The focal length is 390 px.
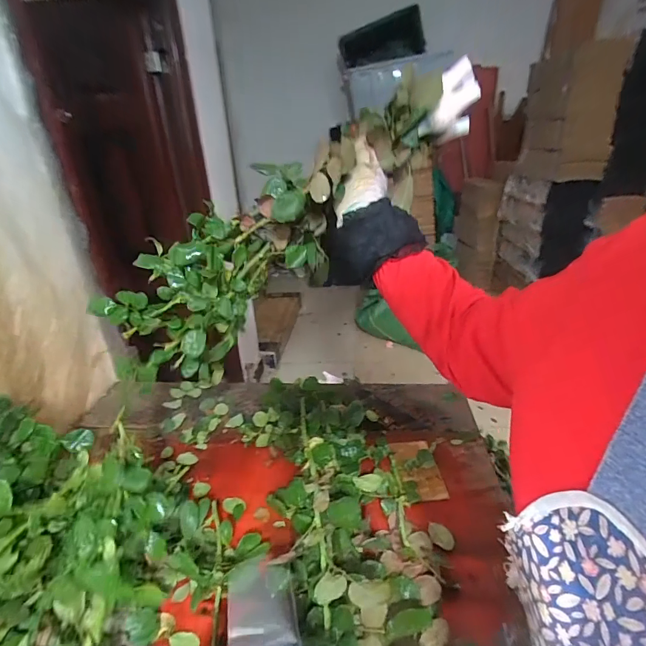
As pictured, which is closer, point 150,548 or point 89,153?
point 150,548

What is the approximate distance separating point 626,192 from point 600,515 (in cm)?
206.6

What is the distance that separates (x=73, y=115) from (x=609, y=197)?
84.16 inches

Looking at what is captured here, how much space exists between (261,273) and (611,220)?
5.550ft

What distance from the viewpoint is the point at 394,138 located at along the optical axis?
1.683 feet

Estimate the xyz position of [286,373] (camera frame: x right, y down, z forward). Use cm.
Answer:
(-20.9, 29.0, 224.5)

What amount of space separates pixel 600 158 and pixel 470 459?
1741mm

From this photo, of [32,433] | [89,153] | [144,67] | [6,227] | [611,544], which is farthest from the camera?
[89,153]

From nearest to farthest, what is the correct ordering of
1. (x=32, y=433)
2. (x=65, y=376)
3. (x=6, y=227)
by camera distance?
(x=32, y=433) → (x=6, y=227) → (x=65, y=376)

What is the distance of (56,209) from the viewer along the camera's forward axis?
2.590 ft

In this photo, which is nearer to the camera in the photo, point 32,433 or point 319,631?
point 319,631

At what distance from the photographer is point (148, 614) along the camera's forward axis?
491 millimetres

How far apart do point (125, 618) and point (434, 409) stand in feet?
2.099

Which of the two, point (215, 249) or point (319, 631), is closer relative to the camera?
point (319, 631)

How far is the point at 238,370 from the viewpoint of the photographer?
195.3 centimetres

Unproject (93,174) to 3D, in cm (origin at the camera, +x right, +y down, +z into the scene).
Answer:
(-83.7, -54.1, 141.3)

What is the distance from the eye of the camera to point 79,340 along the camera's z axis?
869mm

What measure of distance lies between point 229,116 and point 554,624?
181.9 centimetres

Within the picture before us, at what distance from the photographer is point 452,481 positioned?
2.251ft

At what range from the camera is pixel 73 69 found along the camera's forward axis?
1.066m

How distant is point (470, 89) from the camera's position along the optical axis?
0.464 m

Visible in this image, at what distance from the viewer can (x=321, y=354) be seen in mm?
2295

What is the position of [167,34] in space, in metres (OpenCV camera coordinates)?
(-0.388, -0.720, 0.969)
